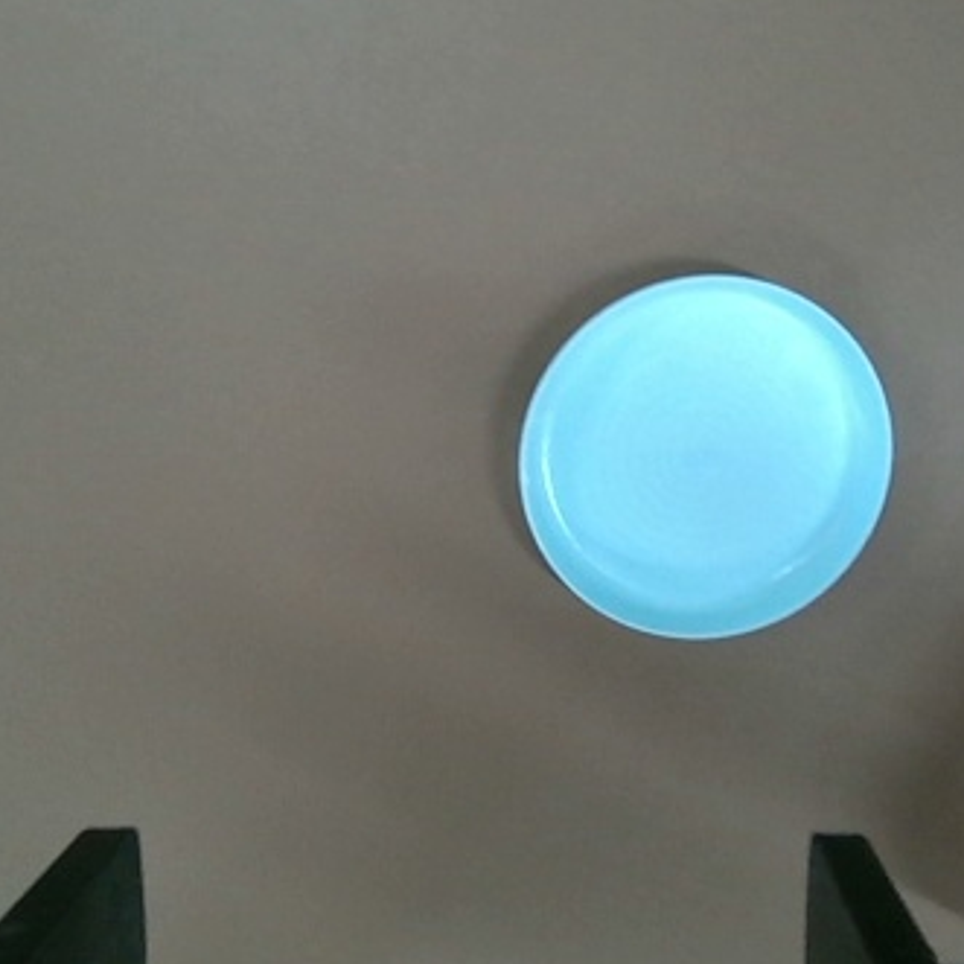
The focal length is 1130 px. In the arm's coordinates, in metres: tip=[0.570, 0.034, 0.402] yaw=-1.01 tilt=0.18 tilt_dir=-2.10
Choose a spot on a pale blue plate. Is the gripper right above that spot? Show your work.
Pale blue plate: pixel (706, 429)
Going straight down, the gripper lands at: (455, 398)
Offset right in the picture ≈ 0.125 m
Offset up in the picture ≈ -0.019 m
Picture right, in the arm's axes = (cos(yaw), sin(yaw)) = (cos(-1.01), sin(-1.01)) = (0.532, -0.847)
Picture up, in the arm's axes = (-sin(yaw), cos(yaw)) = (0.847, 0.532)
Move = offset right * picture right + offset up * picture up = 0.125 * (0.532, -0.847) + (-0.019) * (0.847, 0.532) = (0.050, -0.116) m
Goal = tip + move = (0.570, 0.034) + (0.050, -0.116) = (0.620, -0.082) m
Length of the move = sqrt(0.050^2 + (-0.116)^2) = 0.126 m
Lined up (within 0.02 m)? 0.126 >= 0.02, so no
